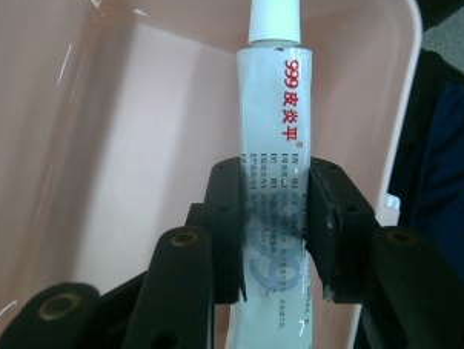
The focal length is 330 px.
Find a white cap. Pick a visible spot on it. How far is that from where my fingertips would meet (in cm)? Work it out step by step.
Where the fingertips would meet: pixel (271, 186), depth ≈ 11.4 cm
White cap: pixel (266, 22), depth ≈ 9.5 cm
Forward = object depth - fingertip depth = 9.5 - 11.4 = -1.9 cm
Right of the fingertips ≈ -0.3 cm
Down from the fingertips ≈ -4.8 cm
Distance = sqrt(forward^2 + right^2 + down^2) = sqrt((-1.9)^2 + (-0.3)^2 + (-4.8)^2) = 5.2 cm
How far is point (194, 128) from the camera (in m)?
0.240
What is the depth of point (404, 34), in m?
0.141
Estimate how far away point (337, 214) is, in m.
0.077
